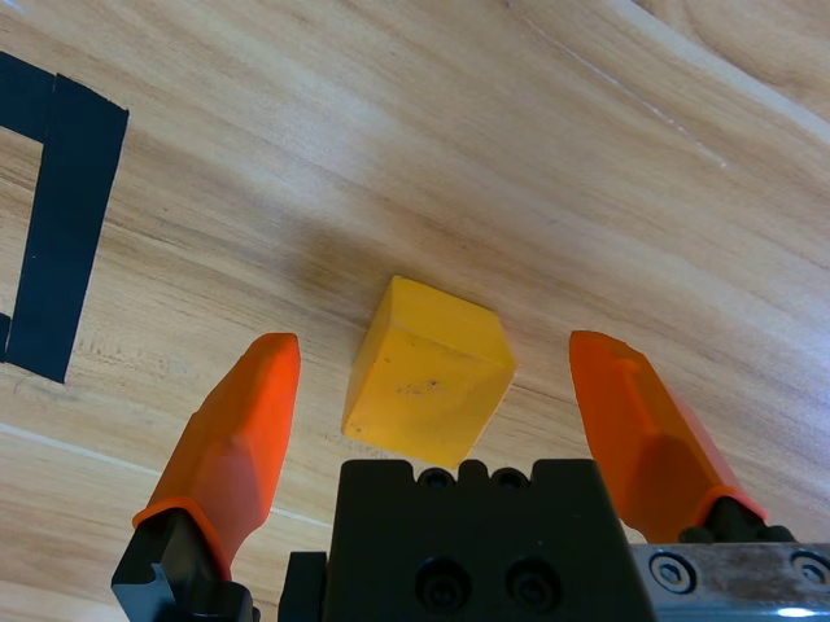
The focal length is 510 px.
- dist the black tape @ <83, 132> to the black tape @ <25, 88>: 1.7 centimeters
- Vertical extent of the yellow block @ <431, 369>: 4.1 centimeters
